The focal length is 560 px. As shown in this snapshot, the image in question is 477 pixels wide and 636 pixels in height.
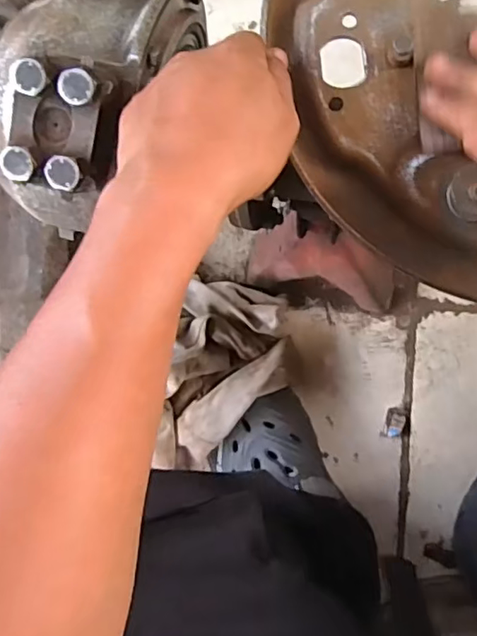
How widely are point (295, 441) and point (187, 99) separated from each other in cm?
44.5

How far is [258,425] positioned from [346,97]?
40.2cm

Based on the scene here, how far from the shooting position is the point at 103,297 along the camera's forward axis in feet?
0.716

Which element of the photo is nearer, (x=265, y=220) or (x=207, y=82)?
(x=207, y=82)

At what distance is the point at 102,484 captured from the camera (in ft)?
0.723

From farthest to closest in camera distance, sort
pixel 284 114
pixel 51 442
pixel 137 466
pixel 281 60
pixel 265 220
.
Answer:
pixel 265 220
pixel 281 60
pixel 284 114
pixel 137 466
pixel 51 442

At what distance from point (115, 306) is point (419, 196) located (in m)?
0.172

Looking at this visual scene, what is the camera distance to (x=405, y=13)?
0.940ft

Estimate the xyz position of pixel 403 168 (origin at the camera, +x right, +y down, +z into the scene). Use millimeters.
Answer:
(91, -82, 292)

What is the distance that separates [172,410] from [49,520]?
416mm

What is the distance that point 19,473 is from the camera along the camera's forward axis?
20.9 centimetres

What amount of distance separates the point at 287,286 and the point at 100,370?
46.9 centimetres

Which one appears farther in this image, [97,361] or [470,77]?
[470,77]

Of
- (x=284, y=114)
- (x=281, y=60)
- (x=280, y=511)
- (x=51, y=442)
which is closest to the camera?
(x=51, y=442)

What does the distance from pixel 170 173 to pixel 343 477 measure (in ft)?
1.676

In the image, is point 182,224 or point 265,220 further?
point 265,220

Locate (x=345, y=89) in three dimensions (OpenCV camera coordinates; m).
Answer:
(0.060, -0.129, 0.297)

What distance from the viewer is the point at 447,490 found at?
0.638 metres

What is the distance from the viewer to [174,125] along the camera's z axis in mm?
240

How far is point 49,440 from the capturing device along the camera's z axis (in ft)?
0.695

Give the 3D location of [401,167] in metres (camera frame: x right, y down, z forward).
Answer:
(0.090, -0.083, 0.294)

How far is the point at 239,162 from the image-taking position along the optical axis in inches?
9.51

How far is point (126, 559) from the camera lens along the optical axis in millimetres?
233
